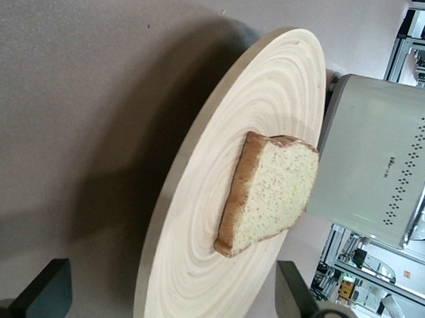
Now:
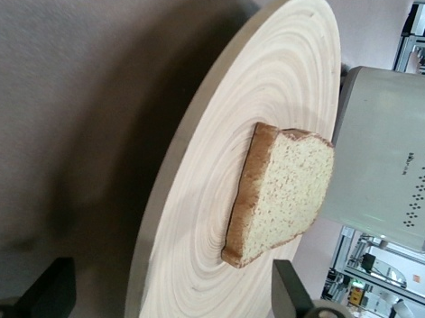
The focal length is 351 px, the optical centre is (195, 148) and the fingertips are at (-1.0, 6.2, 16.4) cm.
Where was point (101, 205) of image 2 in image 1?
[118, 194]
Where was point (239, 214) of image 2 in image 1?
[231, 211]
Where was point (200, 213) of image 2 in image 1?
[197, 209]
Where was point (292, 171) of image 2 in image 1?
[279, 174]
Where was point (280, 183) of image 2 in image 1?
[267, 184]
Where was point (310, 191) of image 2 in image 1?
[296, 191]
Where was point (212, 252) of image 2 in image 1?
[206, 243]
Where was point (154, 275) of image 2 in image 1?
[158, 261]
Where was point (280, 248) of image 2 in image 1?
[267, 241]
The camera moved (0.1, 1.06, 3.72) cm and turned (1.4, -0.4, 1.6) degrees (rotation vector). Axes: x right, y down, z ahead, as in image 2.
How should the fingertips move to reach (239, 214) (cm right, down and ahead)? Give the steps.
Same point in image 1: (231, 211)
Lens distortion: small
With the camera's turn undone = (231, 211) rotated by (-1.4, 0.4, -1.6) degrees = (236, 219)
Shift in y = 219 - 214 = 5 px, too small to triangulate
Estimated depth: about 25.9 cm
Right of the camera = (x - centre x) * depth / focal length = (239 - 195) * 25.9 / 351 = 3.2 cm
Down from the camera = (y - centre y) * depth / focal length = (214 - 148) * 25.9 / 351 = 4.9 cm
From the fingertips = (right, down, depth) - fingertips = (3.2, 4.9, 25.9) - (-1.0, 6.2, 16.4) = (4.2, -1.3, 9.5) cm
Would closing now pinch that exact spot? no
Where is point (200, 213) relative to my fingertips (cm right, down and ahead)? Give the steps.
Same point in image 1: (197, 209)
Lens distortion: small
With the camera's turn undone = (197, 209) rotated by (-1.4, 0.4, -1.6) degrees = (201, 218)
Shift in y = 218 - 213 = 5 px, too small to triangulate
Estimated depth: about 22.4 cm
Right of the camera = (x - centre x) * depth / focal length = (200 - 195) * 22.4 / 351 = 0.3 cm
Down from the camera = (y - centre y) * depth / focal length = (213 - 148) * 22.4 / 351 = 4.1 cm
From the fingertips = (right, down, depth) - fingertips = (0.3, 4.1, 22.4) - (-1.0, 6.2, 16.4) = (1.3, -2.1, 6.0) cm
Would closing now pinch that exact spot? no
